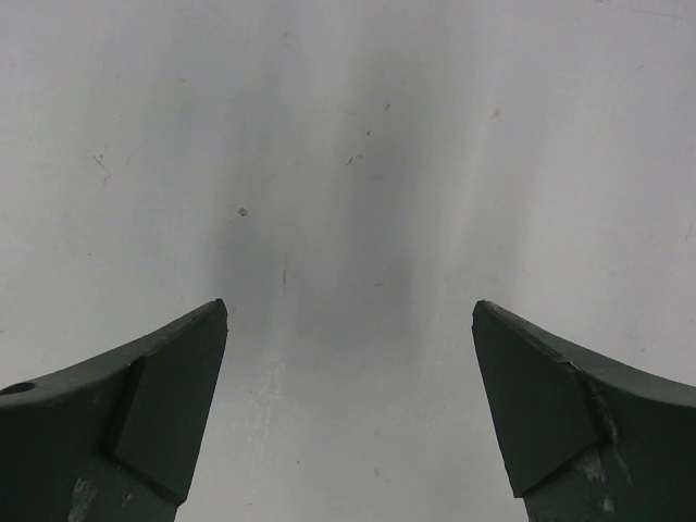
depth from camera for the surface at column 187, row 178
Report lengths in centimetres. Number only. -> 20.3
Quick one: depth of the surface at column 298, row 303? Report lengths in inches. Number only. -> 8.2
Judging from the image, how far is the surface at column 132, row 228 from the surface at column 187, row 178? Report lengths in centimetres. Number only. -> 3.6
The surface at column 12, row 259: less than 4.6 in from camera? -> no
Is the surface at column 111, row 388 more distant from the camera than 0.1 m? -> no
